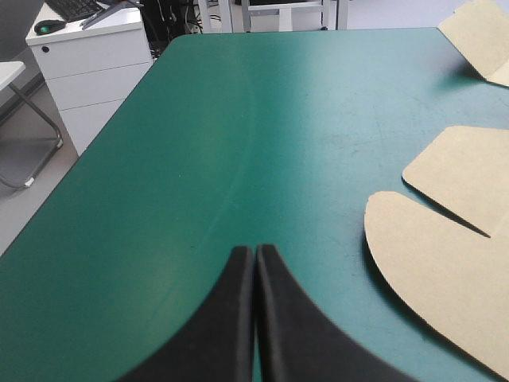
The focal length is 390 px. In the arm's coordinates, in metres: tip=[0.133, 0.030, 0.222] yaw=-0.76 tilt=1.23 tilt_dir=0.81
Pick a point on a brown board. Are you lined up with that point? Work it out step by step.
Brown board: pixel (445, 263)
Going straight down, the gripper lands: below the picture
Gap right in the picture: about 0.149 m
Gap up in the picture: about 0.116 m
Picture right, in the arm's axes = (cos(yaw), sin(yaw)) = (cos(-0.76), sin(-0.76)) = (0.725, -0.689)
Picture up, in the arm's axes = (-sin(yaw), cos(yaw)) = (0.689, 0.725)
Move = gap right * picture right + gap up * picture up = 0.149 * (0.725, -0.689) + 0.116 * (0.689, 0.725) = (0.188, -0.019) m
New position = tip + move = (0.133, 0.030) + (0.188, -0.019) = (0.321, 0.011) m
Distance to move = sqrt(0.188^2 + (-0.019)^2) = 0.189 m
Lined up (within 0.02 m)? 0.189 >= 0.02, so no
